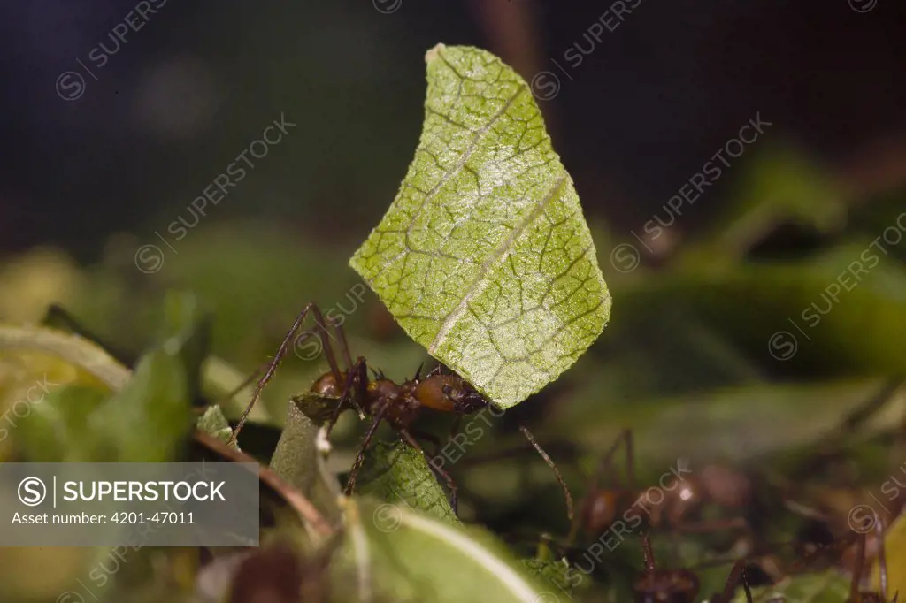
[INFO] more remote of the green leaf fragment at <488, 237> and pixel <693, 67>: pixel <693, 67>
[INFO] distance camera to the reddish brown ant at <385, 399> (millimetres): 52
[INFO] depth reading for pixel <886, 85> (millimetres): 70
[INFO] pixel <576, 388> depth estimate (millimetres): 59
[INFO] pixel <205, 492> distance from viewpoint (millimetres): 39
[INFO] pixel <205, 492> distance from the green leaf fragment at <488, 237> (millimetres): 16
